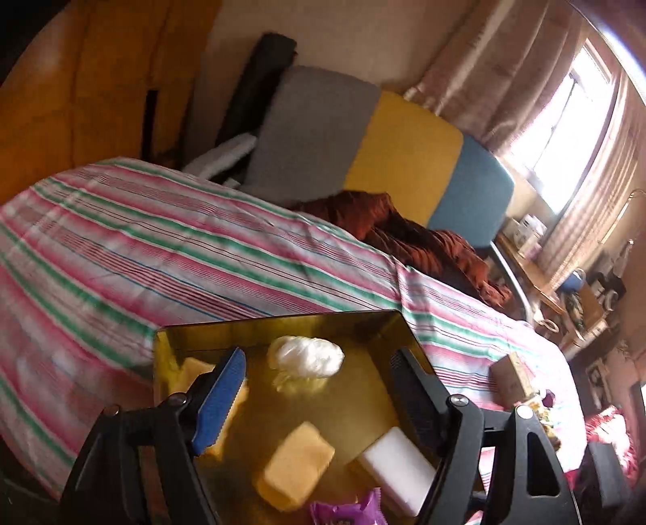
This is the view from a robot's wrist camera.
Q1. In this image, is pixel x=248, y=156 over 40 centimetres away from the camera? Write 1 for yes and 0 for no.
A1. 1

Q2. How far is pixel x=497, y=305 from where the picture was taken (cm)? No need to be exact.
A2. About 57 centimetres

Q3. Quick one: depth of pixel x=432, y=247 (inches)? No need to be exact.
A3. About 23 inches

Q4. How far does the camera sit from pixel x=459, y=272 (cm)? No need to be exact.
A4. About 58 centimetres

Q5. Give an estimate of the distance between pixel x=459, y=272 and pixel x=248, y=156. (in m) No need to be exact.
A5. About 0.85 metres

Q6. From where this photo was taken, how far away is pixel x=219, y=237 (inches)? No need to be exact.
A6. About 14 inches

